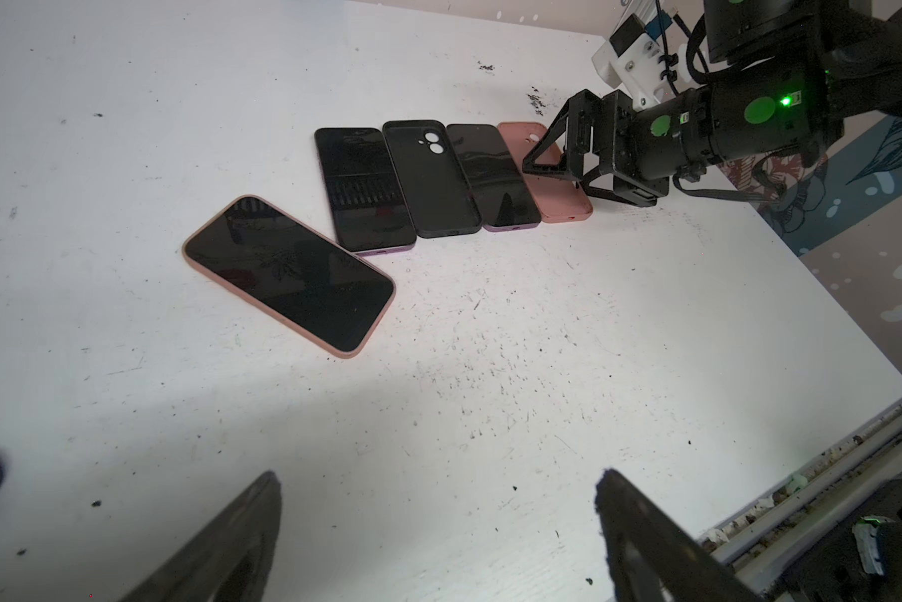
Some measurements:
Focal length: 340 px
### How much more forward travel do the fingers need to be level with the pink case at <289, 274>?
18.4 centimeters

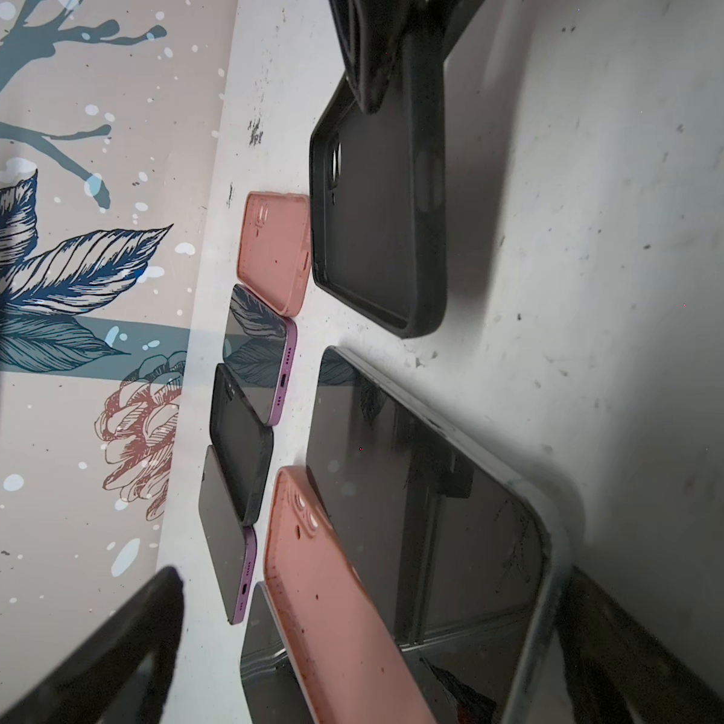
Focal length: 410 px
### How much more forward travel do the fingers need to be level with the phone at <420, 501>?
4.0 centimeters

